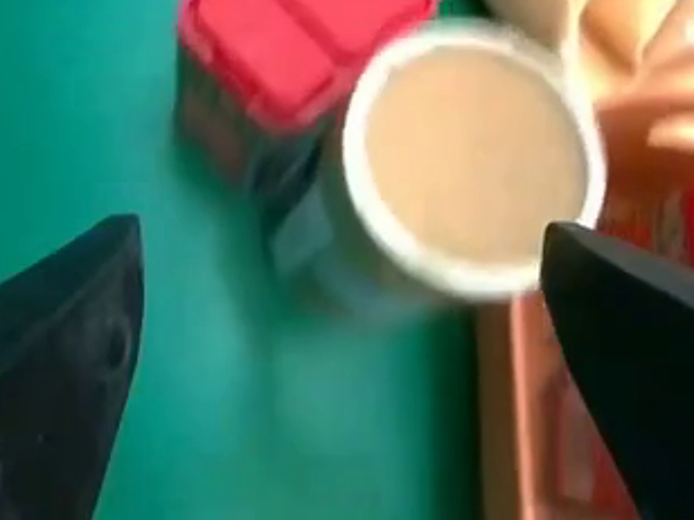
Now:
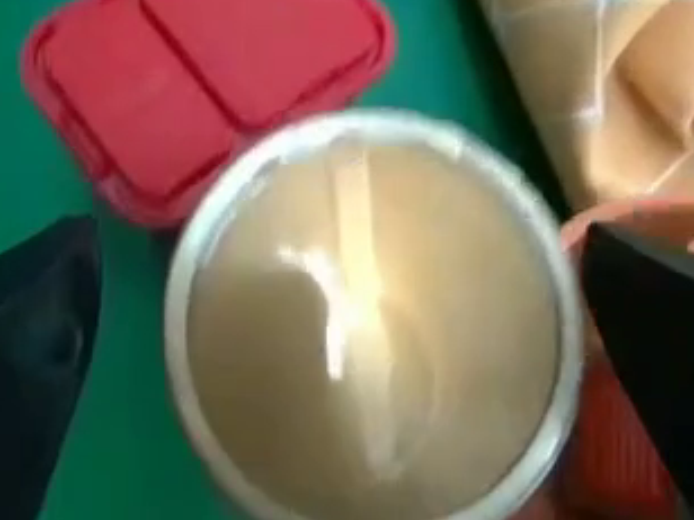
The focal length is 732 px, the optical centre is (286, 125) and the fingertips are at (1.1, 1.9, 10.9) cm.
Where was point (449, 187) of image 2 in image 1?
[509, 80]
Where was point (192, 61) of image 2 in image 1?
[301, 13]
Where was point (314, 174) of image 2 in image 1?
[419, 75]
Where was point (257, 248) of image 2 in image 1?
[386, 122]
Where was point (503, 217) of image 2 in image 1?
[547, 96]
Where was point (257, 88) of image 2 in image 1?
[351, 28]
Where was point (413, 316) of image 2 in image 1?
[490, 172]
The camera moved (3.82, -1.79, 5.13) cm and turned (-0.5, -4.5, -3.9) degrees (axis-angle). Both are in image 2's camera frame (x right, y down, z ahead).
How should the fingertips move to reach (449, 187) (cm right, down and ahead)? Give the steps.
In image 1: (509, 80)
Lens distortion: small
With the camera's turn undone = (509, 80) rotated by (0.5, 4.5, 3.9) degrees = (576, 90)
Parallax in x = 576 - 449 = 127 px
Pixels from centre = 576 - 286 = 290 px
Depth = (focal length · move right - pixels from centre · move ahead) / parallax = (732 · 3.82 - 290 · 5.13) / 127 = (2796.24 - 1487.7) / 127 = 1308.54 / 127 = 10.3 cm
Right of the camera = (x - centre x) · depth / focal length = (449 - 286) · 10.3 / 732 = 2.3 cm
Down from the camera = (y - centre y) · depth / focal length = (187 - 125) · 10.3 / 732 = 0.9 cm
Offset = (right, down, depth) - fingertips = (2.3, 0.9, 10.3) - (1.1, 1.9, 10.9) = (1.2, -1.0, -0.6) cm
Between the fingers? maybe
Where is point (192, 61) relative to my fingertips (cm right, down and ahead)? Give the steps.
In image 1: (301, 13)
Lens distortion: small
With the camera's turn undone = (301, 13) rotated by (0.5, 4.5, 3.9) degrees = (367, 9)
Parallax in x = 367 - 192 = 175 px
Pixels from centre = 367 - 286 = 81 px
Depth = (focal length · move right - pixels from centre · move ahead) / parallax = (732 · 3.82 - 81 · 5.13) / 175 = (2796.24 - 415.53) / 175 = 2380.71 / 175 = 13.6 cm
Right of the camera = (x - centre x) · depth / focal length = (192 - 286) · 13.6 / 732 = -1.7 cm
Down from the camera = (y - centre y) · depth / focal length = (61 - 125) · 13.6 / 732 = -1.2 cm
Offset = (right, down, depth) - fingertips = (-1.7, -1.2, 13.6) - (1.1, 1.9, 10.9) = (-2.8, -3.1, 2.7) cm
Between the fingers? no
